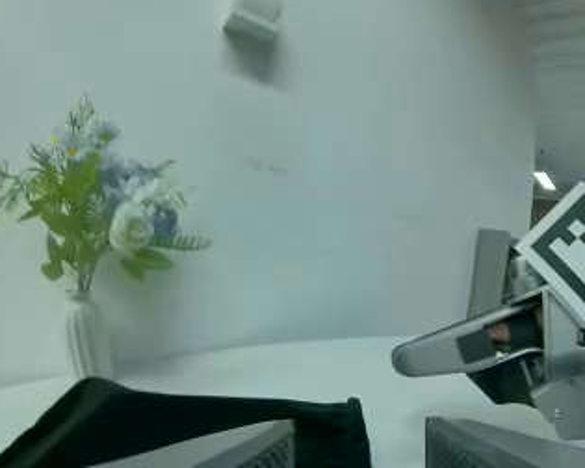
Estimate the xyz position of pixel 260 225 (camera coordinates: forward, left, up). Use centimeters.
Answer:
(53.0, 5.8, 1.6)

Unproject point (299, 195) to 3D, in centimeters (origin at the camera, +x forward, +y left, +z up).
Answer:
(57.1, -1.4, 7.6)

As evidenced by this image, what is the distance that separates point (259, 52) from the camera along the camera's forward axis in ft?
1.66

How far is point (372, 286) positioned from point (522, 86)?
1847mm

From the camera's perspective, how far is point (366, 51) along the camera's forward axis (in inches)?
25.44

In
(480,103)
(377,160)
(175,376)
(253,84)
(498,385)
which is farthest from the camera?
(480,103)

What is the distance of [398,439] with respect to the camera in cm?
23.4

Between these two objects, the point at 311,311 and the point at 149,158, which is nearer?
the point at 149,158

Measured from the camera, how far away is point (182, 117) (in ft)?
1.47

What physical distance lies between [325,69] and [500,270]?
1012 mm

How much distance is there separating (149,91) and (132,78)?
3.3 centimetres

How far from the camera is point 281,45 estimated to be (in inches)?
20.75

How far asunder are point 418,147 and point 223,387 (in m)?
0.79

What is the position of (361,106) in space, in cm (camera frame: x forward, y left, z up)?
(64.6, -15.1, 30.7)

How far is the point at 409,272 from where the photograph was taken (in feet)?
2.58

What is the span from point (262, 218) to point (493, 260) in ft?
3.33

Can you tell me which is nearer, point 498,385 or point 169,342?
point 498,385

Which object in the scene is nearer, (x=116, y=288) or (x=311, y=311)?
(x=116, y=288)

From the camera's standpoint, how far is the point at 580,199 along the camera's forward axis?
12.0 centimetres

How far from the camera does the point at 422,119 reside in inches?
30.86

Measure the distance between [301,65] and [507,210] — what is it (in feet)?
4.60

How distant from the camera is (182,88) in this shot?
445 mm

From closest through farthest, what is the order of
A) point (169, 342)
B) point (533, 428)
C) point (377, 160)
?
point (533, 428) < point (169, 342) < point (377, 160)
